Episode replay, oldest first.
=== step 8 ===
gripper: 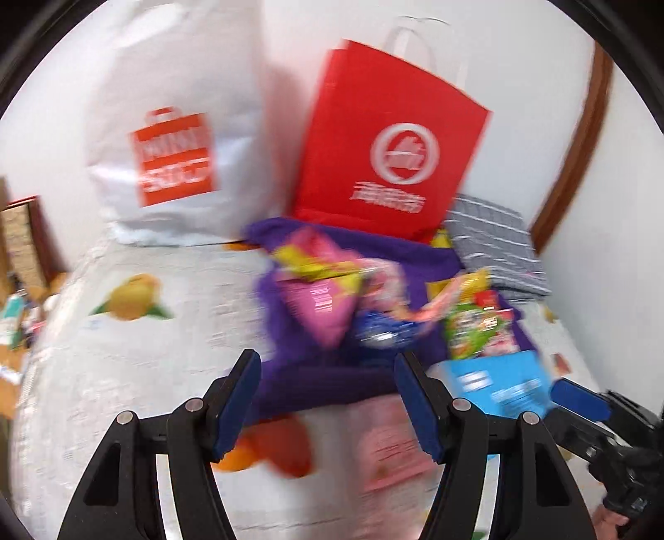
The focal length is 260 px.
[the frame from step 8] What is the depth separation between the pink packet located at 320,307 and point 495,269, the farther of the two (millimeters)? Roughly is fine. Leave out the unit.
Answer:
146
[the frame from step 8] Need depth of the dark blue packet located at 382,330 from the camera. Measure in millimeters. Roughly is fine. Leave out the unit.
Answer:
219
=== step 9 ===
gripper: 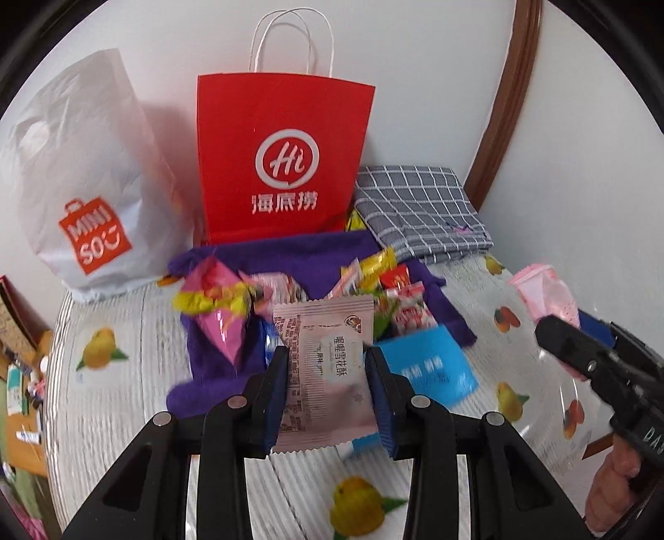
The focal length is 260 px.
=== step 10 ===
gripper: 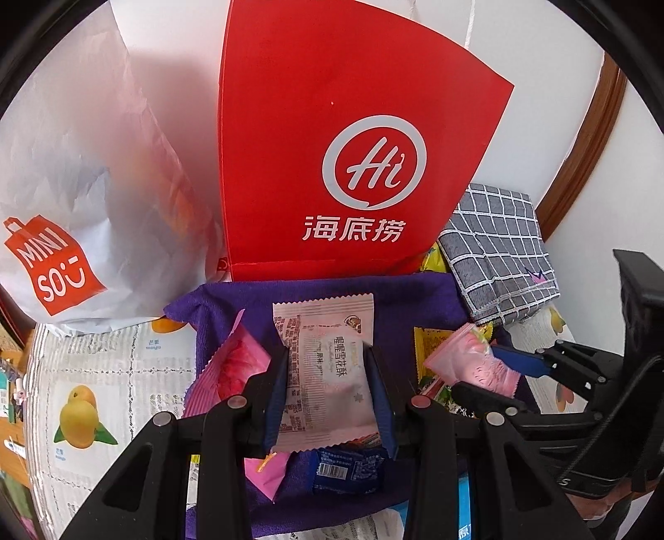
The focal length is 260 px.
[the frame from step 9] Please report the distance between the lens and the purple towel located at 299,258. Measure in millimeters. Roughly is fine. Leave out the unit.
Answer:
389
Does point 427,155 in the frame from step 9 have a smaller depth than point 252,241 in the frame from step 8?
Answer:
no
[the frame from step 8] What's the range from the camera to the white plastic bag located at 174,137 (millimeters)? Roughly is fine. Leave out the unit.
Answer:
185
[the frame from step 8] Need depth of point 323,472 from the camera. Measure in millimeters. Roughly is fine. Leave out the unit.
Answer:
145
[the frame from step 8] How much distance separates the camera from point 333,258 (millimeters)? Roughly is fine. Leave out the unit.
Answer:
234
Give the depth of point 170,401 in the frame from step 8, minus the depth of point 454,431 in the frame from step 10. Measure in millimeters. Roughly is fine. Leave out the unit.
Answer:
83
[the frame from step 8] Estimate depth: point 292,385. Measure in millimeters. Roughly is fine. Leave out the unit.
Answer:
161
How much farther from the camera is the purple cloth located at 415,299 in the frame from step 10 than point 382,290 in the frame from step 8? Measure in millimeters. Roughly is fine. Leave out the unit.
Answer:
74
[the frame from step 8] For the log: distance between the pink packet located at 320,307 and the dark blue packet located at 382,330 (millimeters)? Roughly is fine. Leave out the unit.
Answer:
63
